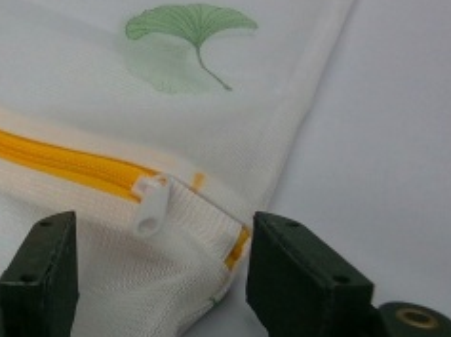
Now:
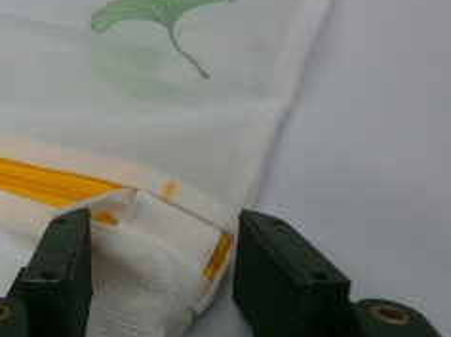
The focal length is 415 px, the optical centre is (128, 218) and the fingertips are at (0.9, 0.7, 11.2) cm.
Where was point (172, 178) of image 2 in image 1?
[199, 168]
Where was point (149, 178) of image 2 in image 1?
[177, 166]
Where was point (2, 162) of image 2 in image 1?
[34, 144]
